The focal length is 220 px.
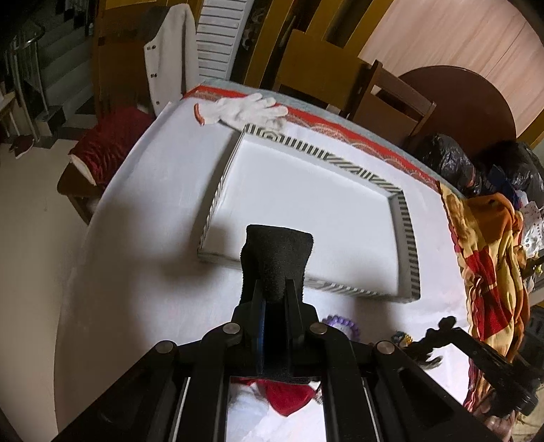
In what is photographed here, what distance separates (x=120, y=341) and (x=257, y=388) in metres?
0.16

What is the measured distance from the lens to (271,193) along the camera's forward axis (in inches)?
12.49

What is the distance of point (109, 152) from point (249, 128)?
651 millimetres

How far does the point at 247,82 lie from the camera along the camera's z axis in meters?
0.88

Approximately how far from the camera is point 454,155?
676mm

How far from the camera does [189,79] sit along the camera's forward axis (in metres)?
0.69

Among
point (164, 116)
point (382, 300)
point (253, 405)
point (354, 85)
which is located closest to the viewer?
point (253, 405)

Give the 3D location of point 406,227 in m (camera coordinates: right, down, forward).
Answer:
(0.250, 0.010, 0.349)

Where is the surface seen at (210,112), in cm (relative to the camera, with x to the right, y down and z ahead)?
(-11.6, -20.5, 36.1)

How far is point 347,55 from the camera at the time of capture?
0.66 meters

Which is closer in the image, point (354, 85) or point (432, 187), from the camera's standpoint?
point (432, 187)

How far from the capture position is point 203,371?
5.3 cm

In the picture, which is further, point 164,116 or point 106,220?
point 164,116

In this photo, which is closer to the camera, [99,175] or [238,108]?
[238,108]

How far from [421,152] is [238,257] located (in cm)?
98.0

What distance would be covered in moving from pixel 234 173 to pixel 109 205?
190mm

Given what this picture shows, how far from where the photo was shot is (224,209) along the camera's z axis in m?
0.28

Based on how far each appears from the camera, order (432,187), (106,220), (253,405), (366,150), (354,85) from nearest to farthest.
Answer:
(253,405) → (106,220) → (366,150) → (432,187) → (354,85)

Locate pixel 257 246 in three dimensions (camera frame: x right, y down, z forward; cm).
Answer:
(-0.9, 1.7, 13.9)

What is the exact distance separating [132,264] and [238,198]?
16.5 centimetres

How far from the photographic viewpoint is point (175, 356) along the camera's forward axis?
0.199ft

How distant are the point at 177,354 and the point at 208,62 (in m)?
1.08

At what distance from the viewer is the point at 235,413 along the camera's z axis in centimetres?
13.4
